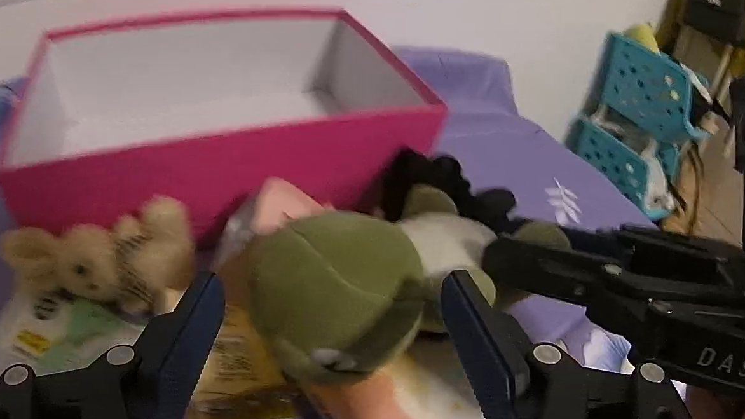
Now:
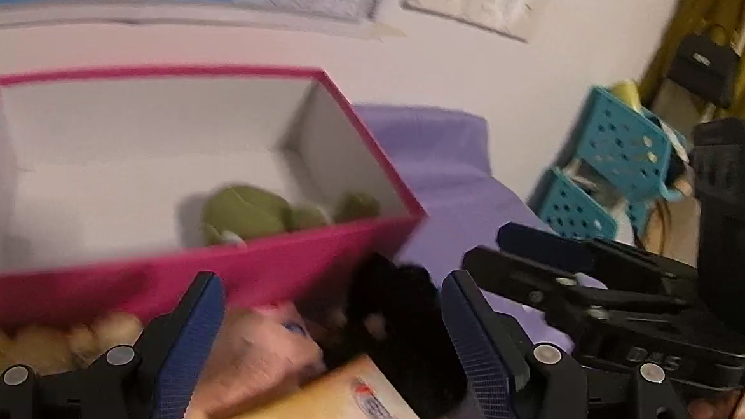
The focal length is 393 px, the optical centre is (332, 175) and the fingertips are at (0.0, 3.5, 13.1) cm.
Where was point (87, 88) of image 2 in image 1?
[130, 36]
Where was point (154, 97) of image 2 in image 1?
[193, 41]
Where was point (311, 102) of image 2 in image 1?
[338, 38]
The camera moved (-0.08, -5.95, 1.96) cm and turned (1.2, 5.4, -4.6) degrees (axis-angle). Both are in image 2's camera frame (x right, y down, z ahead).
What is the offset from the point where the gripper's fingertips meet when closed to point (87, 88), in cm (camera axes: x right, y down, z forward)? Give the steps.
Match in image 1: (130, 36)
Lens distortion: too large to triangulate
Depth ≈ 25.3 cm
Right of the camera ≈ -18.8 cm
Down from the camera ≈ -6.6 cm
Offset = (right, down, depth) - fingertips = (-18.8, -6.6, 25.3) - (0.0, 3.5, 13.1) = (-18.8, -10.1, 12.2) cm
Between the fingers? no
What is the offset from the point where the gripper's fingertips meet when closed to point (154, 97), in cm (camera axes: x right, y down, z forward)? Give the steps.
Match in image 1: (193, 41)
Lens distortion: too large to triangulate
Depth ≈ 28.9 cm
Right of the camera ≈ -14.4 cm
Down from the camera ≈ -6.3 cm
Offset = (right, down, depth) - fingertips = (-14.4, -6.3, 28.9) - (0.0, 3.5, 13.1) = (-14.4, -9.8, 15.8) cm
Between the fingers? no
